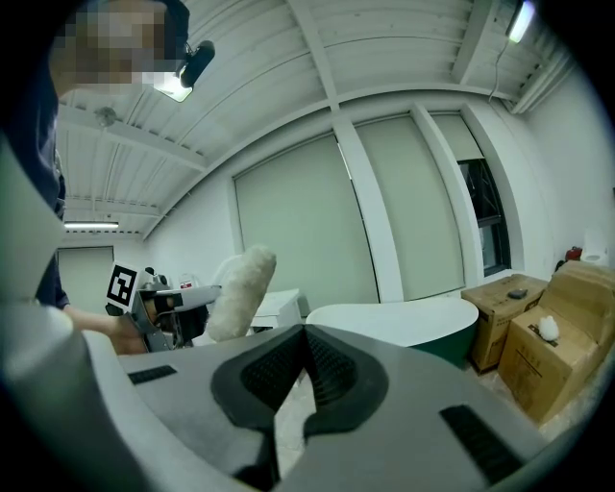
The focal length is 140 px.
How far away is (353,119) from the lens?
4.258 ft

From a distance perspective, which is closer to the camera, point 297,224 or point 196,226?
point 297,224

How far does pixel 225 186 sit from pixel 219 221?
480 mm

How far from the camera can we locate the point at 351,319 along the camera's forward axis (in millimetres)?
1178

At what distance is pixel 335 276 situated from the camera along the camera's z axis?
4.921ft

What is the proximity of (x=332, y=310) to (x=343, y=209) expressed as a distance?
1.01 meters

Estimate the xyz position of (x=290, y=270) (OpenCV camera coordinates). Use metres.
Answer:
(-0.191, 0.248, 1.651)

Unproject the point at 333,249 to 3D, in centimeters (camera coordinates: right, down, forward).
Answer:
(27.9, 0.5, 150.1)

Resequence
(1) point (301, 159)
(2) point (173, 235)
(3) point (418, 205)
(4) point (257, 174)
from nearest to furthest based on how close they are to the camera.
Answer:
(3) point (418, 205)
(1) point (301, 159)
(4) point (257, 174)
(2) point (173, 235)

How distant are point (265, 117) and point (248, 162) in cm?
61.7

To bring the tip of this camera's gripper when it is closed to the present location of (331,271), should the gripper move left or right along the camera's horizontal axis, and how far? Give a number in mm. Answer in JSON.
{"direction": "right", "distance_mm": 258}

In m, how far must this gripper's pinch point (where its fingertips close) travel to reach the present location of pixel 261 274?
0.12

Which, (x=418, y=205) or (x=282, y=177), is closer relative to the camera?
(x=418, y=205)

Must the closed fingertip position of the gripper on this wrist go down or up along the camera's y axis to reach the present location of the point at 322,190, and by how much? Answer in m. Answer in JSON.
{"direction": "up", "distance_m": 0.691}

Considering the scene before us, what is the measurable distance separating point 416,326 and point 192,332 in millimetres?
1399

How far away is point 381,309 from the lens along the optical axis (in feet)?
3.73

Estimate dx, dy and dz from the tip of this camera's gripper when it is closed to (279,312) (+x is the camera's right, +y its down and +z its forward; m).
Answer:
(-0.204, 0.427, 0.924)

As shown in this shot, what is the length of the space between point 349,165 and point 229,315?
60.06 inches

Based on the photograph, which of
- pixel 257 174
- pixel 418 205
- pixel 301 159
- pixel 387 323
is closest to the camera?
pixel 387 323

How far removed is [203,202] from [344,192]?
203.6cm

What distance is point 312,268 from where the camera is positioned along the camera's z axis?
1.57m

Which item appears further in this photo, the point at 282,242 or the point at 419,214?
the point at 282,242

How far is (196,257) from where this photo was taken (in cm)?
195.4

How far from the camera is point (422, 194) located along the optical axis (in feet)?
3.93

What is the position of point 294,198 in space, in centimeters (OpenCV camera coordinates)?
(-14.7, -58.3, 161.9)

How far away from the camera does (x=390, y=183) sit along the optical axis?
1297 mm

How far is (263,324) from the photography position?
105.0cm
